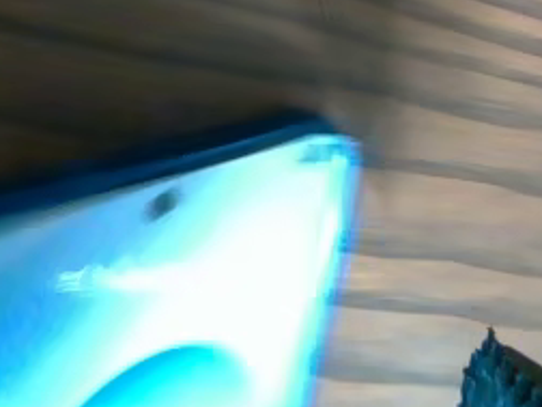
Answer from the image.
measured depth of the spot at (383, 212) (cm) = 13.0
the spot at (528, 386) depth (cm) = 8.8
the spot at (463, 130) distance to camera (cm) = 13.1
the spot at (282, 293) depth (from camera) (cm) = 10.8
the spot at (304, 50) distance to camera (cm) = 10.4
estimated depth of the spot at (474, 401) (cm) = 10.3
the spot at (282, 293) to the spot at (383, 212) straight line (cm) = 3.1
the spot at (349, 283) distance from lens (cm) = 13.4
